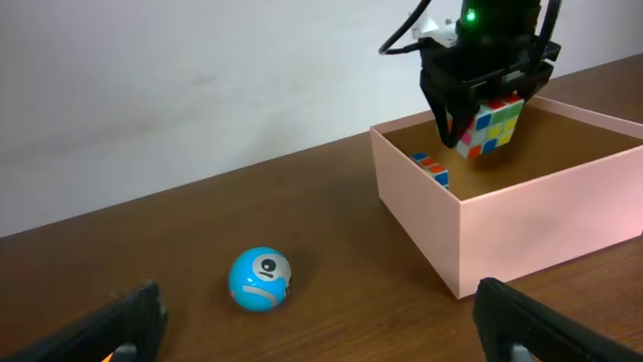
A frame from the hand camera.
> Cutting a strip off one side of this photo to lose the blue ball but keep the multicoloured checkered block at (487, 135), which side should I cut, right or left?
left
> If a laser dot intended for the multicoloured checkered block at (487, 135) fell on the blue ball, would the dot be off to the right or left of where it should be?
left
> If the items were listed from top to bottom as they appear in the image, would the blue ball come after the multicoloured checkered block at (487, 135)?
yes
